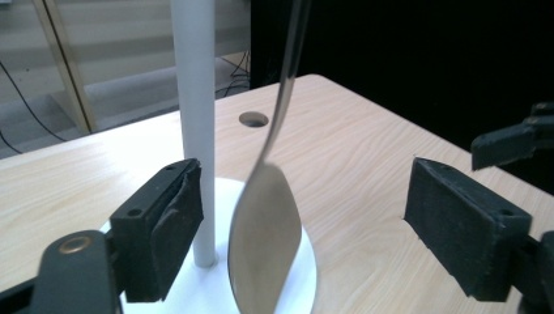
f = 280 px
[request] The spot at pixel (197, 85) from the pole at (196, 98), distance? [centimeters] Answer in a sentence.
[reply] The distance separating the spot at pixel (197, 85) and the pole at (196, 98) is roughly 0.7 centimeters.
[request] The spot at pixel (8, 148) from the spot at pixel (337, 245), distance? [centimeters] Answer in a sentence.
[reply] The distance separating the spot at pixel (8, 148) and the spot at pixel (337, 245) is roughly 142.2 centimeters.
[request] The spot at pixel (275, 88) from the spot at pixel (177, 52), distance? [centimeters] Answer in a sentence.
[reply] The distance separating the spot at pixel (275, 88) and the spot at pixel (177, 52) is roughly 44.8 centimeters.
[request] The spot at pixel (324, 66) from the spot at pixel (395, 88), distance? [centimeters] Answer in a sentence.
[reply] The distance separating the spot at pixel (324, 66) and the spot at pixel (395, 88) is roughly 37.3 centimeters.
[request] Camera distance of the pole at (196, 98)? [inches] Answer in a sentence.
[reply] Relative to the camera, the pole at (196, 98) sits at a depth of 5.7 inches.
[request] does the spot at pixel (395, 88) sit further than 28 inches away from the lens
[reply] yes
